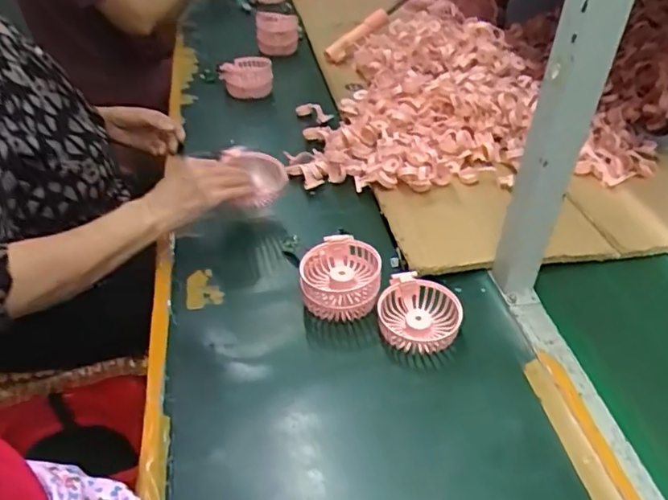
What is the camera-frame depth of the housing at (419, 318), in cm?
62.5
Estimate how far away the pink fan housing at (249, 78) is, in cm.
98.8
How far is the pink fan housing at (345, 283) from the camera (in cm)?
65.0
